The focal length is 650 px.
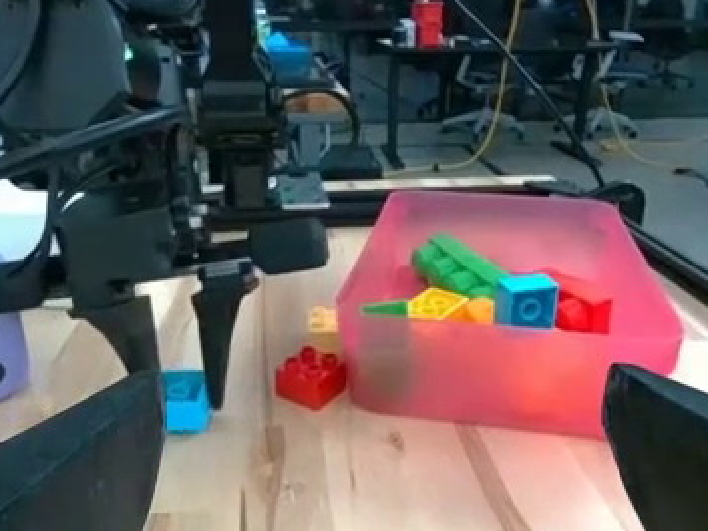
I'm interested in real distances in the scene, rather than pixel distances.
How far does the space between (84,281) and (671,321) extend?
30.4 centimetres

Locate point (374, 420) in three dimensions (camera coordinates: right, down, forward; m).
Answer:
(0.012, 0.090, 0.374)

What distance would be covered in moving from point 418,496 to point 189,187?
194 millimetres

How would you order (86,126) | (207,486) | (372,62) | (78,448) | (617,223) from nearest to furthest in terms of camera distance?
(78,448)
(86,126)
(207,486)
(617,223)
(372,62)

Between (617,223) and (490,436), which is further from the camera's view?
(617,223)

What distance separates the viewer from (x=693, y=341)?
18.18 inches

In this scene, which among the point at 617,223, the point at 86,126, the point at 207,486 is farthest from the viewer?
the point at 617,223

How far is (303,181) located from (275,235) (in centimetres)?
42.2

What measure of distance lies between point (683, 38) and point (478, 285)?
16.343 feet

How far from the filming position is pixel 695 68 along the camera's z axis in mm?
4720

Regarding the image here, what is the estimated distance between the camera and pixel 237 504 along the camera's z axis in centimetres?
30.9

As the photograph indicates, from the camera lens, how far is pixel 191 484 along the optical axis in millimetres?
322

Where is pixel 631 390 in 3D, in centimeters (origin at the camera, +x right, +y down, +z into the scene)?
(4.3, 1.9, 10.0)

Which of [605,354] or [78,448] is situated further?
[605,354]

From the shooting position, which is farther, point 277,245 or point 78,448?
point 277,245

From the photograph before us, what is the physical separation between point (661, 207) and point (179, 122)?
345.5 cm

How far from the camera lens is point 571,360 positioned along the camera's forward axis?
0.337 meters

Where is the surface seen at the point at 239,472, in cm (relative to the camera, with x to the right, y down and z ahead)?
(-5.9, 10.7, 33.0)

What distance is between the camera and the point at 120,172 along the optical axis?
1.017 feet

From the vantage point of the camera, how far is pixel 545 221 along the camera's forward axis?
561mm

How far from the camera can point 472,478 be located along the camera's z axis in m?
0.328

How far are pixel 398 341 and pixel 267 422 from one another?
0.301 feet

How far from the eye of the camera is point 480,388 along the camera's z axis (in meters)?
0.355
